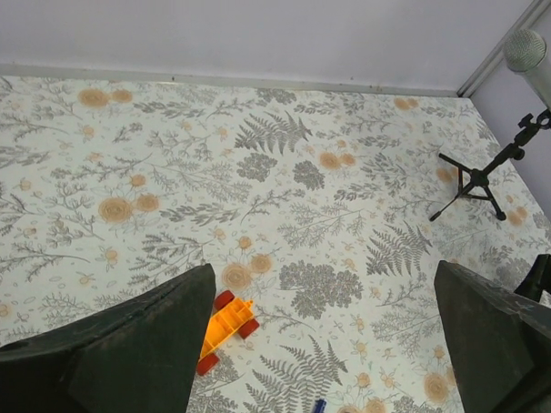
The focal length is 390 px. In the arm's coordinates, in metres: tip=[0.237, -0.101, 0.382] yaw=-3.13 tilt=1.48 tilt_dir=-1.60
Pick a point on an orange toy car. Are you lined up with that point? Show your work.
Orange toy car: at (234, 320)
Where the gripper would land, going straight down: (203, 412)
Error right in the picture ≈ 0.016 m
Error up in the picture ≈ 0.101 m
Picture right, in the arm's axes = (cos(yaw), sin(yaw)) = (cos(-3.13), sin(-3.13)) = (-1.000, -0.012)
Picture up, in the arm's axes = (-sin(yaw), cos(yaw)) = (0.012, -1.000)
Move = error right × picture right + error up × picture up = 0.016 × (-1.000, -0.012) + 0.101 × (0.012, -1.000) = (-0.015, -0.101) m
New position = tip + move = (0.237, -0.101) + (-0.015, -0.101) = (0.222, -0.202) m
Length of the move = √((-0.015)² + (-0.101)²) = 0.102 m
Lined up (within 0.02 m)? 0.102 ≥ 0.02, so no
